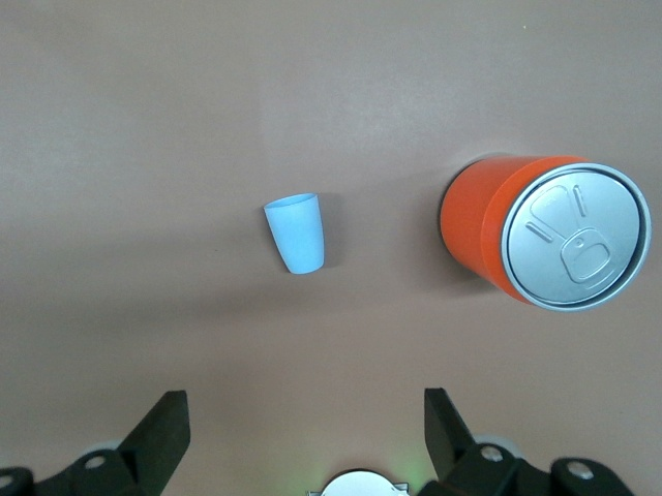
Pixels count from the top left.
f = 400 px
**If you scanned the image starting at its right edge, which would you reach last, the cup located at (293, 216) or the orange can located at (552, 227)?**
The cup.

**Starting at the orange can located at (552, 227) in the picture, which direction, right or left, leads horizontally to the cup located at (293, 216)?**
Left.

